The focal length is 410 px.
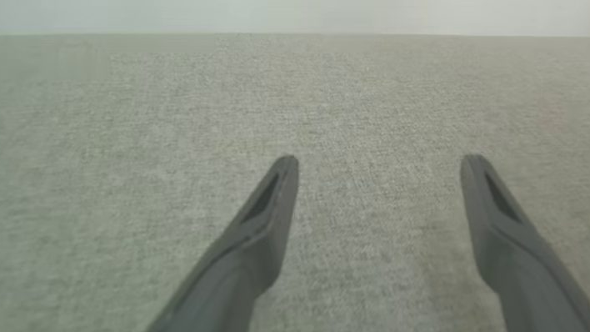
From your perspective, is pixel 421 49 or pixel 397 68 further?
pixel 421 49

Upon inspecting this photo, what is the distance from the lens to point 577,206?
0.395 feet

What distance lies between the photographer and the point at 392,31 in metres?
0.46

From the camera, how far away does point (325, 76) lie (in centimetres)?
20.2

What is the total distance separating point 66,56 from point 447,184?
0.649 feet

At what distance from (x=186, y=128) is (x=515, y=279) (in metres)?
0.13

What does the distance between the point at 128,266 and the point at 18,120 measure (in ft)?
0.30

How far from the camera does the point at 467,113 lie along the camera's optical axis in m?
0.17

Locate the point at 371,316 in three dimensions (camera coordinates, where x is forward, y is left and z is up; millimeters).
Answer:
(95, -18, -36)

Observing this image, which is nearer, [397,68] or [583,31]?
[397,68]

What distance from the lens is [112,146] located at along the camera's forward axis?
0.15 m

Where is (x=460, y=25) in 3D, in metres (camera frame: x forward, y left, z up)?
(0.468, -0.205, 0.177)

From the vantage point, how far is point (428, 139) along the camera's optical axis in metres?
0.15

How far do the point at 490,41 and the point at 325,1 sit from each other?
0.729 ft

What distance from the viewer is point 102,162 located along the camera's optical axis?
143 millimetres

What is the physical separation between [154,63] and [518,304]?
0.649 ft

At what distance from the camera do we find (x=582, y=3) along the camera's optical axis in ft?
1.52

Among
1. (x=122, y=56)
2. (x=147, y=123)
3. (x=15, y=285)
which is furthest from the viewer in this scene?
(x=122, y=56)

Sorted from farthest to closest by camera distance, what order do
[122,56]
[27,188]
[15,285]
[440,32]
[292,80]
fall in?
[440,32] → [122,56] → [292,80] → [27,188] → [15,285]

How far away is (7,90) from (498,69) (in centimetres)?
24.1

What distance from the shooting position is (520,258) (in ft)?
0.23

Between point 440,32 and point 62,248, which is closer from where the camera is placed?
point 62,248

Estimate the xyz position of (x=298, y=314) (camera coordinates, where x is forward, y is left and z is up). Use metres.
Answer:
(0.097, -0.001, -0.035)
